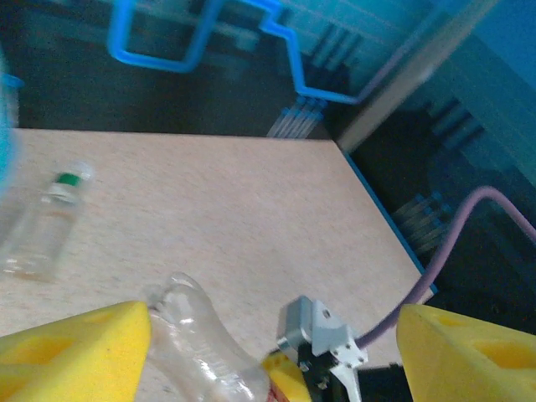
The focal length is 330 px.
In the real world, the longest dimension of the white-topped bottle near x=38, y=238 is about 15 cm.
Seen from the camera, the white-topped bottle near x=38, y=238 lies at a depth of 38 cm.
